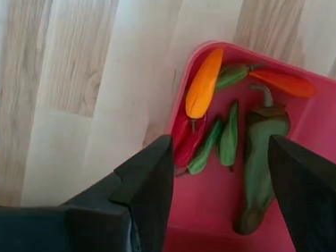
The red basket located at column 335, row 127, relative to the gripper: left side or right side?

right

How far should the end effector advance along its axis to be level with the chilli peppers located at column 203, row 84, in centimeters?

10.1 cm

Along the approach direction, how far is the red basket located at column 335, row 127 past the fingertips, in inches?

3.7 in

